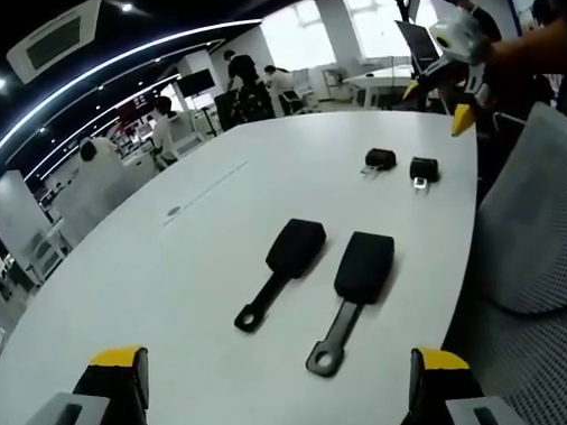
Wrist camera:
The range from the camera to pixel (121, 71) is 388.8cm.
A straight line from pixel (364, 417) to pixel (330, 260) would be 18.0cm long.
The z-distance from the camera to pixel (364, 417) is 12.5cm.
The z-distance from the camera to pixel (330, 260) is 27.4cm.
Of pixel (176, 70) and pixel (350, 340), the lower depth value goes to pixel (350, 340).
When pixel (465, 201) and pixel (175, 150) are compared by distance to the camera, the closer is pixel (465, 201).
